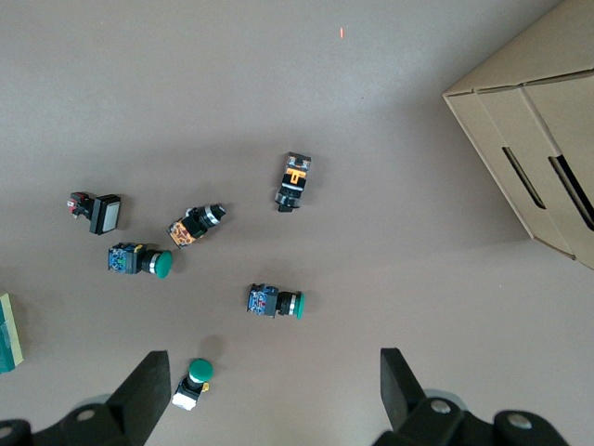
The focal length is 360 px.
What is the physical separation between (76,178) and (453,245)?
0.53m

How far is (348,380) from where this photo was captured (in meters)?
0.57

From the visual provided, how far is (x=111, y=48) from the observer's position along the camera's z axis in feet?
1.44

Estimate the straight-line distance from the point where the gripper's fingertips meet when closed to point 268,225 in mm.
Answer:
344

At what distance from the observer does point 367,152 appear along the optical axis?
0.47 metres

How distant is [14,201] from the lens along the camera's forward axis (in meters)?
0.49

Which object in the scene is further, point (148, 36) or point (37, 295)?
point (37, 295)

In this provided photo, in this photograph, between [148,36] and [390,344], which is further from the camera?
[390,344]

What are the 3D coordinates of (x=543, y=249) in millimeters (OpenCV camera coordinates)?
(348, 36, 507)

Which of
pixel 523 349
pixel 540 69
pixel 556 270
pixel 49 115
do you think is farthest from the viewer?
pixel 523 349

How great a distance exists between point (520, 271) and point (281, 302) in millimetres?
349

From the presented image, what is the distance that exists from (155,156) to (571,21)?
473 millimetres

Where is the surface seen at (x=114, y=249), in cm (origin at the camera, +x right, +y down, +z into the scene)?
(-25.1, 3.4, 48.7)

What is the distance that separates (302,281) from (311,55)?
0.30 meters

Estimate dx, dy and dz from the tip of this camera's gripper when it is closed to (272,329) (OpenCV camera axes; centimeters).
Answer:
(-3.0, 10.0, 38.5)

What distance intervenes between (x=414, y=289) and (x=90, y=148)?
1.611 feet

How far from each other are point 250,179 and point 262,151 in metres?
0.04

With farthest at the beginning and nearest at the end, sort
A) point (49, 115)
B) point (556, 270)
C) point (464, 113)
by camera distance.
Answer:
point (556, 270), point (49, 115), point (464, 113)

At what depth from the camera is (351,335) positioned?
55.1 centimetres

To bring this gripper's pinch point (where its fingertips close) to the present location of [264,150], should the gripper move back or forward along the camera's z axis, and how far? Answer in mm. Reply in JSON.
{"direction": "forward", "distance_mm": 308}

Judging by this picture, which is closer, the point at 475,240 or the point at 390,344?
the point at 475,240

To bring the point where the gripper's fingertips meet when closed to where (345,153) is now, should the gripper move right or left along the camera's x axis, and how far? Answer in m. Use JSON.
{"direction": "right", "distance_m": 0.072}

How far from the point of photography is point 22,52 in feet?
1.45

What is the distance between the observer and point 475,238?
1.652 ft

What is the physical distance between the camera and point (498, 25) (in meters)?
0.43

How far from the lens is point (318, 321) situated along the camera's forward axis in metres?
0.55

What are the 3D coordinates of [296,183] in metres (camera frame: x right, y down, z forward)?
(-0.003, -0.051, 0.450)
